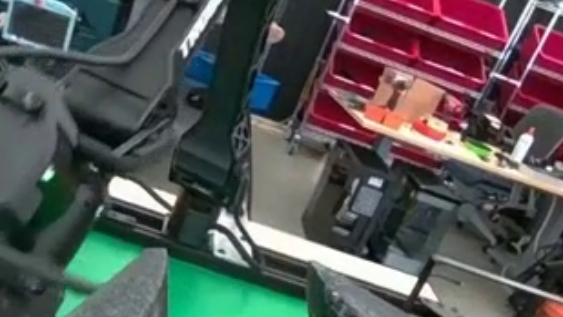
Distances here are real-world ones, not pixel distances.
spatial distance pixel (427, 35) to pixel (219, 279):
138 in.
spatial distance pixel (36, 197) to pixel (188, 212):
16 in.
spatial distance pixel (267, 195) to pixel (380, 102):
30 in.
pixel (380, 102) camera distance:
125 in.
which nearer pixel (219, 279) vs pixel (427, 35):
Pixel (219, 279).
